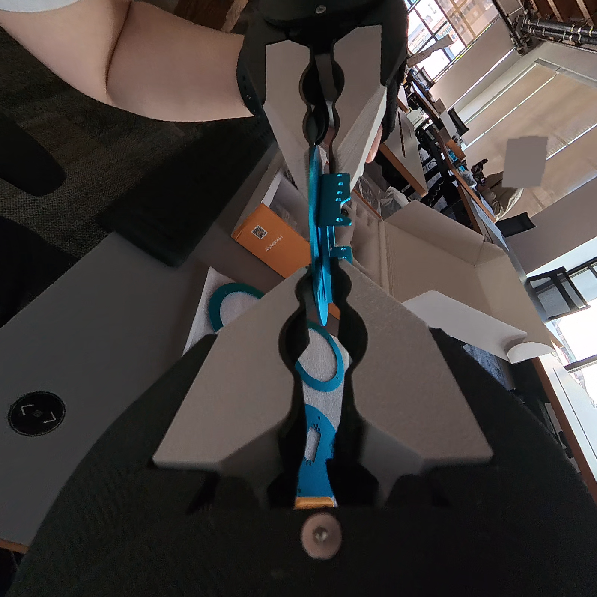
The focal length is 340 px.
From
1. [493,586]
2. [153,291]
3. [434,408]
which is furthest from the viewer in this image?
[153,291]

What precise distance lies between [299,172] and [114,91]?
288 millimetres

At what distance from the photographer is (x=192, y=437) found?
7.1 cm

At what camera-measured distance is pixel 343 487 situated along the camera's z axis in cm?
44.4

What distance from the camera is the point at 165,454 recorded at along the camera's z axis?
6.8 centimetres

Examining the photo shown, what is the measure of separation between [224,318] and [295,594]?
426 millimetres

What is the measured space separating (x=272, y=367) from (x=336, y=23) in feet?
0.641

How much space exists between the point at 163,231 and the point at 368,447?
1.425ft

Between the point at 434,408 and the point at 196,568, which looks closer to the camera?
the point at 196,568

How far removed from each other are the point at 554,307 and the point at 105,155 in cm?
282.3

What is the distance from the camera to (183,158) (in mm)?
552

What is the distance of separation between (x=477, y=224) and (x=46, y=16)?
2.341 metres

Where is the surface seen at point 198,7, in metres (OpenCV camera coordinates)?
(-0.635, -1.881, 2.283)

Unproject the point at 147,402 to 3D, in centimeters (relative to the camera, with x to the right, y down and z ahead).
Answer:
(-3.3, 2.3, 7.9)

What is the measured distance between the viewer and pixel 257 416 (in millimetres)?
73

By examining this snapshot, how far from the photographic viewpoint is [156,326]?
39.8 cm

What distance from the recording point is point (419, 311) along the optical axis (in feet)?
1.973

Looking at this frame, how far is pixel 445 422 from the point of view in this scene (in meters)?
0.069

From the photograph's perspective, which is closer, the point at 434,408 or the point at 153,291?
the point at 434,408

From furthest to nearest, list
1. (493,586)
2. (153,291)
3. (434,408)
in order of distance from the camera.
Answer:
1. (153,291)
2. (434,408)
3. (493,586)

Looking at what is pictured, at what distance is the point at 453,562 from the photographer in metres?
0.046

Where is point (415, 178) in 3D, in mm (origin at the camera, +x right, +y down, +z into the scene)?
(540, -548, 1528)
